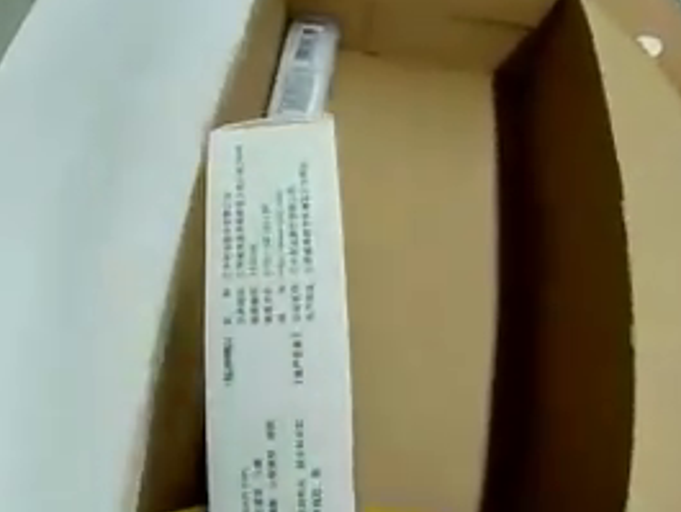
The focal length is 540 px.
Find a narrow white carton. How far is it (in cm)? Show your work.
Location: (273, 338)
Opposite edges: (206, 404), (350, 400)
Apparent size = sqrt((350 - 206)^2 + (404 - 400)^2) = 144 px
True size: about 2.6 cm
Distance = focal length * true size / apparent size = 540 * 2.6 / 144 = 9.8 cm
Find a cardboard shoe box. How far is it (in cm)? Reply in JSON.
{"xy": [576, 376], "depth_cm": 19.0}
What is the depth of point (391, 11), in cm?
26.9
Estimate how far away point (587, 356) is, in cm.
18.5
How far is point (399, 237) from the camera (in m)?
0.27
